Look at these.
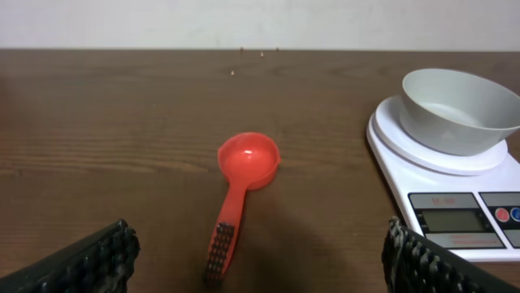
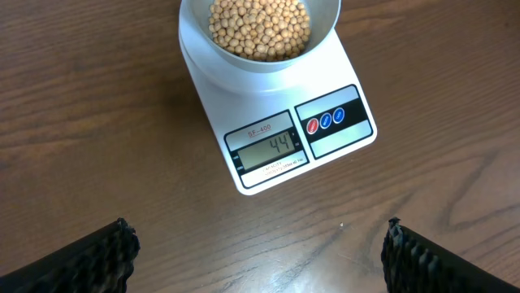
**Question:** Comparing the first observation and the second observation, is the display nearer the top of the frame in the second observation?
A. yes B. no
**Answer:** A. yes

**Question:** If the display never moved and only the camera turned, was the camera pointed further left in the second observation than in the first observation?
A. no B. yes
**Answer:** A. no

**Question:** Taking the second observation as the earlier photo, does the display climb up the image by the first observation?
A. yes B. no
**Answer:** B. no

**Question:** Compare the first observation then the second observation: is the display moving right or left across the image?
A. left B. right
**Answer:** A. left

